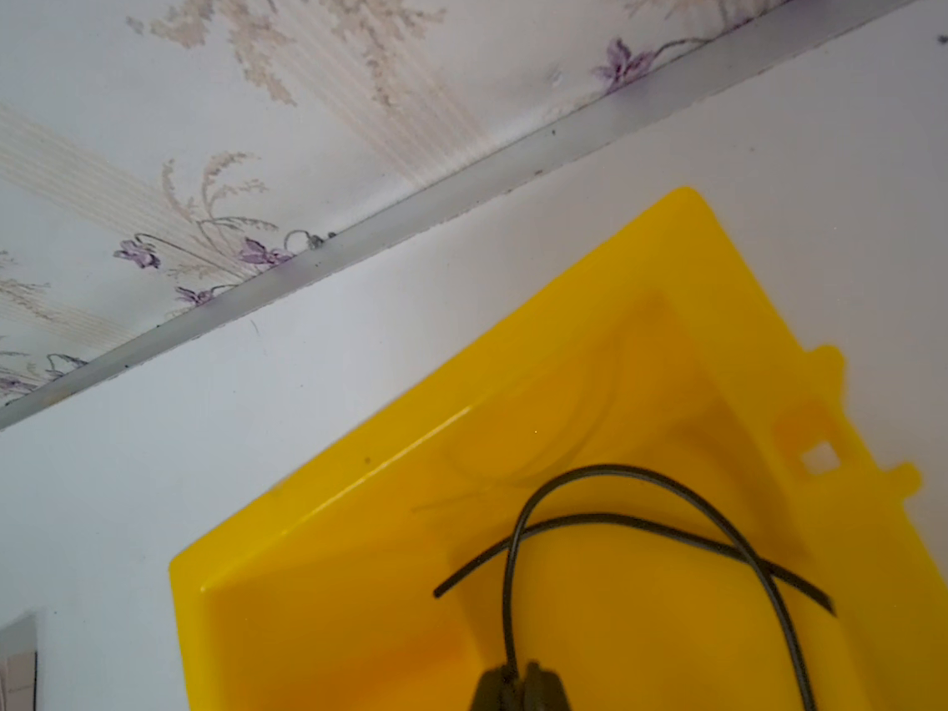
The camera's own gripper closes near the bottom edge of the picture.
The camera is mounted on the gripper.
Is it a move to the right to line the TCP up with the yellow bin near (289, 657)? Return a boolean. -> false
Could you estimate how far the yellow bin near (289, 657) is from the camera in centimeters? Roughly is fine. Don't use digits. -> eleven centimetres
